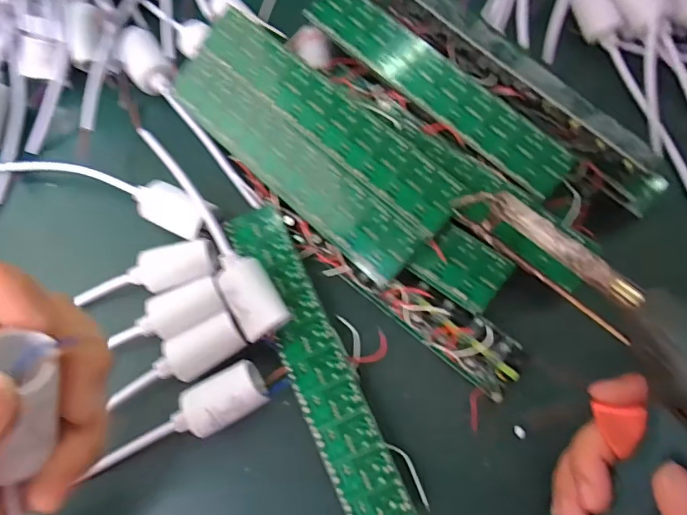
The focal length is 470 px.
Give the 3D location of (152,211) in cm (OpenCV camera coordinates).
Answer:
(-12.4, -3.0, 30.1)

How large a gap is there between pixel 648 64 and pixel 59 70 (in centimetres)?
41.2

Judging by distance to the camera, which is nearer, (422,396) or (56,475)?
(56,475)

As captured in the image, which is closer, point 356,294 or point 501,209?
point 501,209

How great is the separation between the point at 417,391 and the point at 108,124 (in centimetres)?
29.1

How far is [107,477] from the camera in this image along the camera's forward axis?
269 millimetres

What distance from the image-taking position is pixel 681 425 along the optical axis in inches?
8.06

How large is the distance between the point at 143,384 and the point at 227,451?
6.6 centimetres

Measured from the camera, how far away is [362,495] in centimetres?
26.4

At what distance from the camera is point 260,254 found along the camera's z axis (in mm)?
300

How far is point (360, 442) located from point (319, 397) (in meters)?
0.034

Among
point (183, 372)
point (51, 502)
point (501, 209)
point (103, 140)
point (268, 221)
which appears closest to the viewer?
point (51, 502)

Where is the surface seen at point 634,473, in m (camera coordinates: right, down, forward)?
(0.134, 0.099, 0.223)

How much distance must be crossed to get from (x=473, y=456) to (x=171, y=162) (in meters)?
0.262

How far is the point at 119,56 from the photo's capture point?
33.9cm

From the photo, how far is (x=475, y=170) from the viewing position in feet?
0.952

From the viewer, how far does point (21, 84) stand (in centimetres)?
33.3

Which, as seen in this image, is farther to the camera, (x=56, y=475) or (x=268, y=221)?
(x=268, y=221)

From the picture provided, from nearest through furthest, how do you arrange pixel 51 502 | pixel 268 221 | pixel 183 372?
pixel 51 502, pixel 183 372, pixel 268 221

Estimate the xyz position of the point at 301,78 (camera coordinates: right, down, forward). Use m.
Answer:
(-0.027, -0.114, 0.295)

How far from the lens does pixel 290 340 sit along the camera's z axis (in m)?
0.286

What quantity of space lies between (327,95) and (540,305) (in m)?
0.190

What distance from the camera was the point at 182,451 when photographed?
0.284 metres
